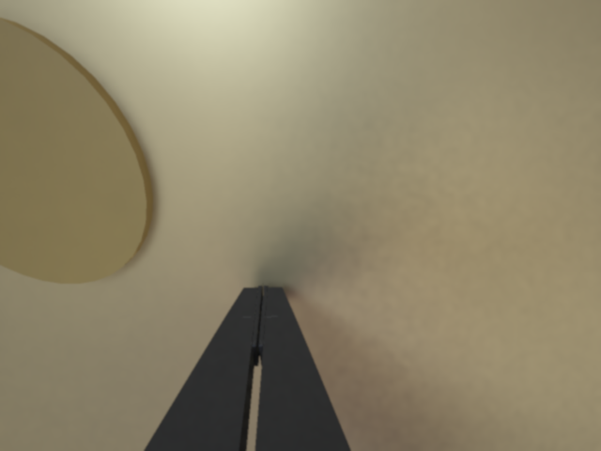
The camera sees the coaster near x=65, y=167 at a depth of 9.8 centimetres.
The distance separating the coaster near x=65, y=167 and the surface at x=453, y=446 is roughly 20.6 centimetres.
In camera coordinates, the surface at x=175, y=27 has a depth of 8.0 centimetres.
